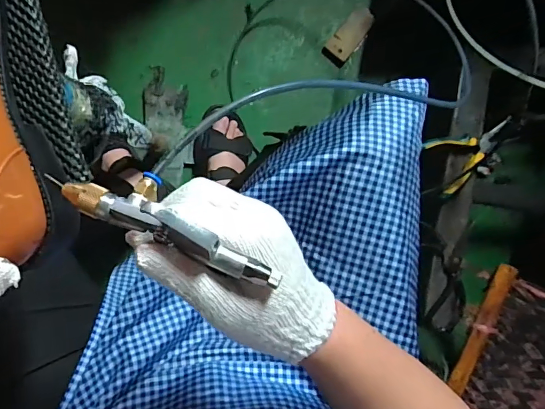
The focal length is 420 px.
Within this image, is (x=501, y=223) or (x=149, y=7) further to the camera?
(x=501, y=223)

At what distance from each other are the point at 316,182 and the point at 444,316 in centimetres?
46.3

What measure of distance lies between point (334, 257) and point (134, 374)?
25.2cm

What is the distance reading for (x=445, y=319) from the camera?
79.1 centimetres

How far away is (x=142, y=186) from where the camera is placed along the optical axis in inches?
9.39

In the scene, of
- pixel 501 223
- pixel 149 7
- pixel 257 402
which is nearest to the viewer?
pixel 257 402

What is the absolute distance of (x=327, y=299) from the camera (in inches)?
11.08

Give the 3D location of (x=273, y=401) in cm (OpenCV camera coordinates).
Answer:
(0.0, 19.3, 41.8)

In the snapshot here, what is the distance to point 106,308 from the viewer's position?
0.499 metres

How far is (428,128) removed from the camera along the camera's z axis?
2.797 feet

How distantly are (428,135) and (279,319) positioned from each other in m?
0.700

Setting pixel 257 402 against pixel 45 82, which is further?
pixel 257 402

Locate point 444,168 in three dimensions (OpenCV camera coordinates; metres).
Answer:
(0.319, -0.068, 0.804)

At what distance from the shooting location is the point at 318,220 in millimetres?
489

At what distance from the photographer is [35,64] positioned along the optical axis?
271mm

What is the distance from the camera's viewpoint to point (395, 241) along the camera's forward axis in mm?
464

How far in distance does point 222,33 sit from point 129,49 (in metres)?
0.209

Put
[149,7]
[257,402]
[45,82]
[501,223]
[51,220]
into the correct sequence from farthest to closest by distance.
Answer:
[501,223], [149,7], [257,402], [45,82], [51,220]

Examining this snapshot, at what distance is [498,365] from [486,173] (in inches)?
17.76

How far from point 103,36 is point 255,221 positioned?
837 mm

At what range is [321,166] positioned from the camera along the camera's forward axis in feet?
1.551

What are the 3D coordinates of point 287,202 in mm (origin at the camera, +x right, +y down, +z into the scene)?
(17, -3, 499)

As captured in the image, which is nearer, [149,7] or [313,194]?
[313,194]
